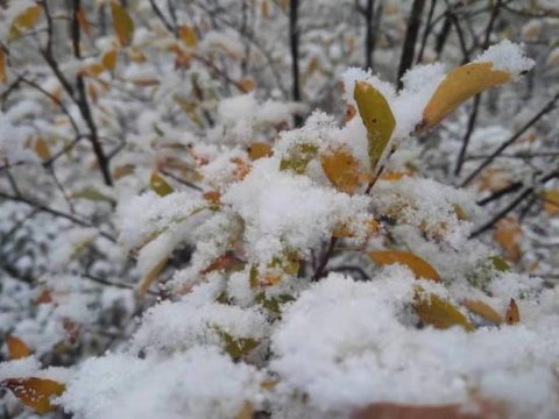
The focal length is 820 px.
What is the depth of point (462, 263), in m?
0.395
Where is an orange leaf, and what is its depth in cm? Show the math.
Pixel: (460, 90)
Opposite edges: (417, 128), (500, 70)
Span in pixels = √((500 - 417)² + (128 - 70)²) = 101 px
Physical span ≈ 3.8 cm
Distance from the camera = focal length × physical span / span in pixels = 820 × 3.8 / 101 = 30.9 cm
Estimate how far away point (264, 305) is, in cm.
33.1
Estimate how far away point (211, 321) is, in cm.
31.6
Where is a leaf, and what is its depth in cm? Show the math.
Pixel: (374, 120)
Opposite edges: (367, 83), (375, 172)
Span in pixels = √((375 - 367)² + (172 - 83)²) = 89 px
Physical span ≈ 3.5 cm
Distance from the camera = focal length × physical span / span in pixels = 820 × 3.5 / 89 = 32.2 cm
